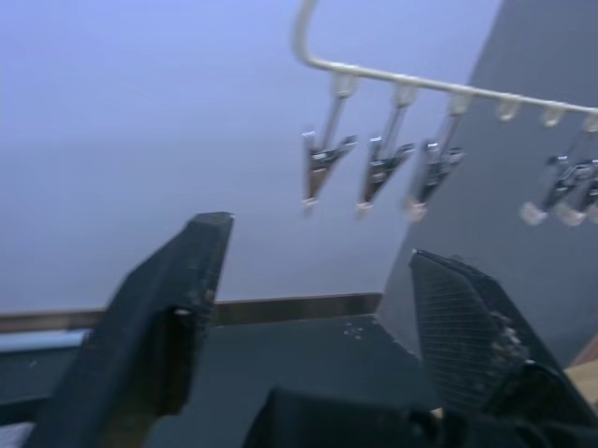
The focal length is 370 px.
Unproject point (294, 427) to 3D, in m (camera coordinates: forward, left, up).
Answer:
(0.048, 0.001, -0.027)

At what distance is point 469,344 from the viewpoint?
7.5 cm

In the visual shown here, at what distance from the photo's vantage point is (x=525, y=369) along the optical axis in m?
0.06

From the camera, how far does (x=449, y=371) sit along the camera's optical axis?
7.9 cm

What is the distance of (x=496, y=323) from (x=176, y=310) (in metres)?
0.06

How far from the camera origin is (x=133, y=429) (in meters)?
0.07

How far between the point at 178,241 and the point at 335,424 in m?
0.05

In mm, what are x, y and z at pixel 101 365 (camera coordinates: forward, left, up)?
(63, 34, -24)

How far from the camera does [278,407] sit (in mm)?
50

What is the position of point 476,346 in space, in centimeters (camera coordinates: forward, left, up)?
(7.3, -3.6, -2.4)

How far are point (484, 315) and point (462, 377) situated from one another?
0.01m

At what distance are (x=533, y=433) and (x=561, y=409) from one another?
0.059ft

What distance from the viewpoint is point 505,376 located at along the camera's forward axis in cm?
6.6

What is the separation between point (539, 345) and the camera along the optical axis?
2.60 inches

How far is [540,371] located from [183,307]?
0.209 ft

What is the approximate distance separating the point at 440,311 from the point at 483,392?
0.02 m

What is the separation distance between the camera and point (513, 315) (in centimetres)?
7.2

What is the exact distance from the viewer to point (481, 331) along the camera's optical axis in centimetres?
7.2

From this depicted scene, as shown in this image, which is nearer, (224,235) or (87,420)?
(87,420)
